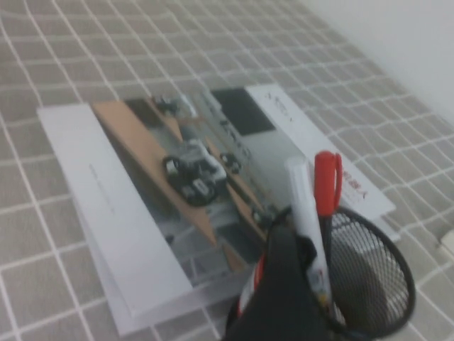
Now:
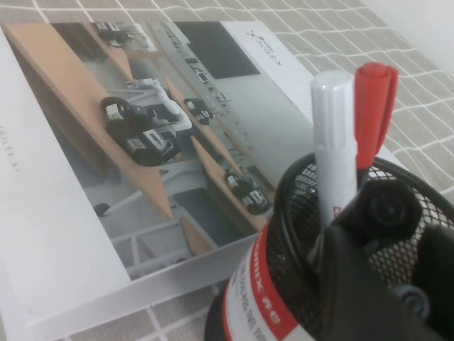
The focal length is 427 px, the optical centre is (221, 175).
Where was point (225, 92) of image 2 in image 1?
[249, 146]
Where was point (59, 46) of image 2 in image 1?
[130, 118]
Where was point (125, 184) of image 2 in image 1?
[183, 221]
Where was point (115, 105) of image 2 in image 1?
[172, 162]
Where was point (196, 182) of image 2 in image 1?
[232, 219]
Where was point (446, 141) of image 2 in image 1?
[432, 177]
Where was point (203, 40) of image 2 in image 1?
[232, 104]
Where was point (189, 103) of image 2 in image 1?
[224, 157]
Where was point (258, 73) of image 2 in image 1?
[274, 129]
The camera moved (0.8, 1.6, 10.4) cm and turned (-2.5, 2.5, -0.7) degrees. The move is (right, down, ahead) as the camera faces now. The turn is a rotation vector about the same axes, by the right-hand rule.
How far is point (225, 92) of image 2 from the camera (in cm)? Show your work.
In image 1: (249, 146)
Lens distortion: small
Corrected for the turn = (249, 146) rotated by (2.5, -2.5, 0.7) degrees = (231, 128)
Shift in y = 128 - 92 = 36 px
Pixels from centre = 128 - 175 = -47 px
Depth = (focal length · move down - pixels from centre · move ahead) / shift = (427 · 1.6 - (-47) · 10.4) / 36 = (683.2 - (-488.8)) / 36 = 1172 / 36 = 32.6 cm
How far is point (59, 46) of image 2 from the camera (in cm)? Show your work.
In image 1: (130, 118)
Lens distortion: small
Corrected for the turn = (130, 118) rotated by (2.5, -2.5, 0.7) degrees = (110, 97)
Shift in x = 110 - 59 = 51 px
Pixels from centre = 110 - 221 = -111 px
Depth = (focal length · move right - pixels from centre · move ahead) / shift = (427 · 0.8 - (-111) · 10.4) / 51 = (341.6 - (-1154.4)) / 51 = 1496 / 51 = 29.3 cm
